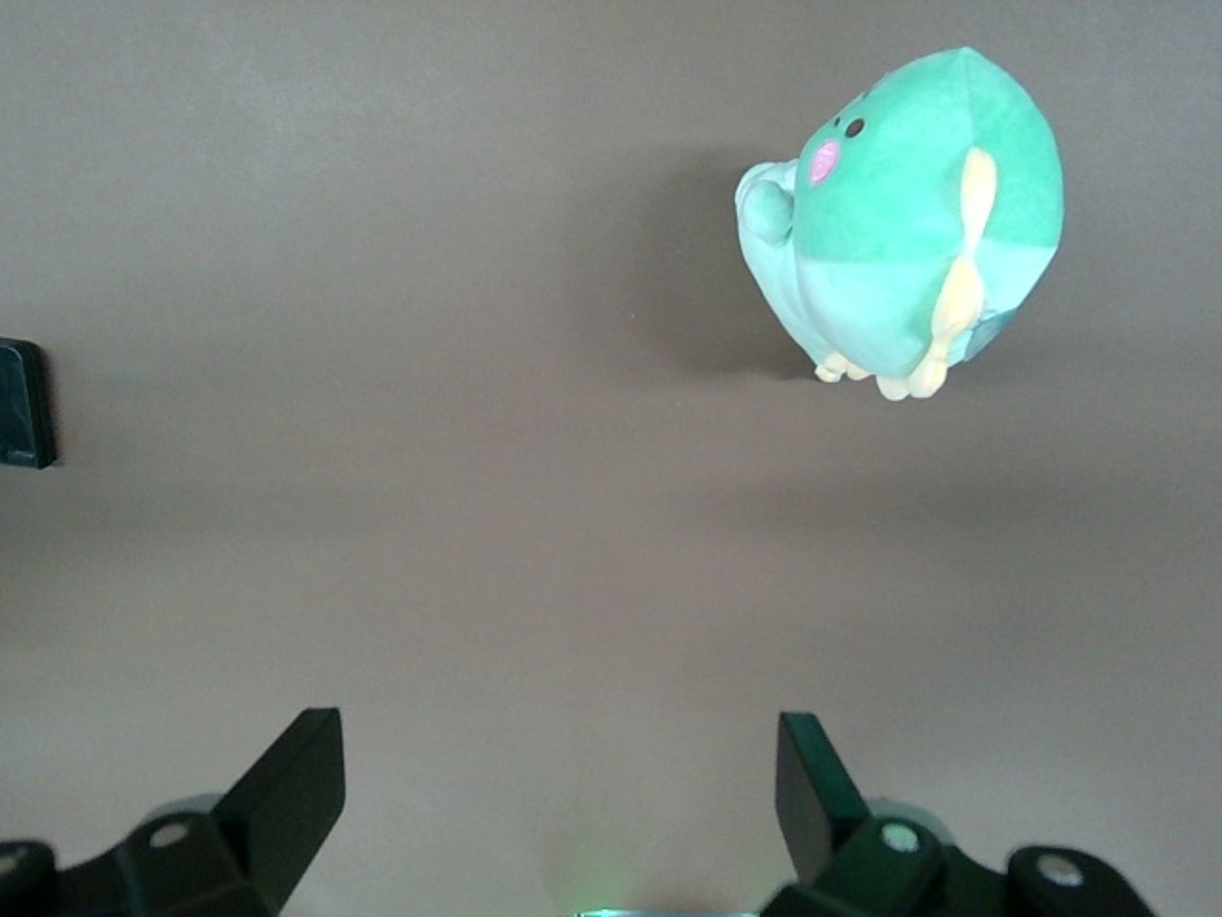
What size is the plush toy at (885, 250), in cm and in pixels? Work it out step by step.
Physical size ≈ 15.8 cm
Opposite edges: (783, 321), (1052, 137)
Size in pixels = sqrt((1052 - 783)^2 + (321 - 137)^2) = 326 px
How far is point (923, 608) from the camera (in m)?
0.524
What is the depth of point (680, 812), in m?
0.592
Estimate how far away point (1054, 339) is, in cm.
45.9
